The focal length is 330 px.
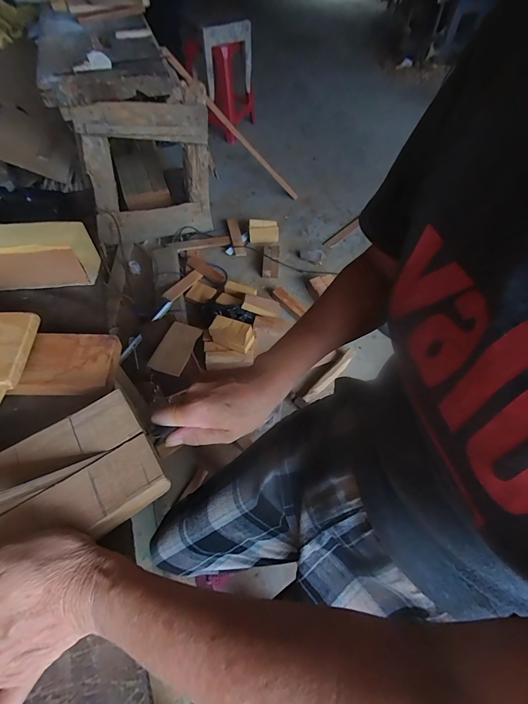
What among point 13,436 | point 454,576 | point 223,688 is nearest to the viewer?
point 223,688

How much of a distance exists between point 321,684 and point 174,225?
1635mm

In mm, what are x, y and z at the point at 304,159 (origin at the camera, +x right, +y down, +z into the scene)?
(248, -1194, 2074)

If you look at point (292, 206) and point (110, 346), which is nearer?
point (110, 346)

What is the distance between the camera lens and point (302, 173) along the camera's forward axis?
197.9 cm

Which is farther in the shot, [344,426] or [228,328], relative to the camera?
[228,328]

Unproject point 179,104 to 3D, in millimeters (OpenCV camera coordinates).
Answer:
(-298, -875, 1176)

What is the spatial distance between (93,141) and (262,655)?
1.50 metres

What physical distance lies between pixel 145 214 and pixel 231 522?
1429 millimetres

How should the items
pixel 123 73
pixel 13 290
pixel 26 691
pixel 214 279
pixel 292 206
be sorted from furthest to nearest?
1. pixel 292 206
2. pixel 214 279
3. pixel 123 73
4. pixel 13 290
5. pixel 26 691

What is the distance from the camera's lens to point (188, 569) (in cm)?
46.5

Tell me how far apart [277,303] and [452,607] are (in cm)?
115.1

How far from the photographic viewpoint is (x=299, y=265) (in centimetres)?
151.9

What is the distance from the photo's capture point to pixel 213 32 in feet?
5.59

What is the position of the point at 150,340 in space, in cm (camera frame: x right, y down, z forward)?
(-42.6, -4.5, 124.3)

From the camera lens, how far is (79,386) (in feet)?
1.07

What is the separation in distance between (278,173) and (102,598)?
2.06m

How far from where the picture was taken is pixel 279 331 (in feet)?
4.18

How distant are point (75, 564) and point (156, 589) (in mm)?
58

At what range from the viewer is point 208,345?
47.38 inches

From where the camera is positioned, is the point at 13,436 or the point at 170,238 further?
the point at 170,238

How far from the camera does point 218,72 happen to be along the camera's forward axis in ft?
6.18

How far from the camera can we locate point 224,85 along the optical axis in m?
1.97
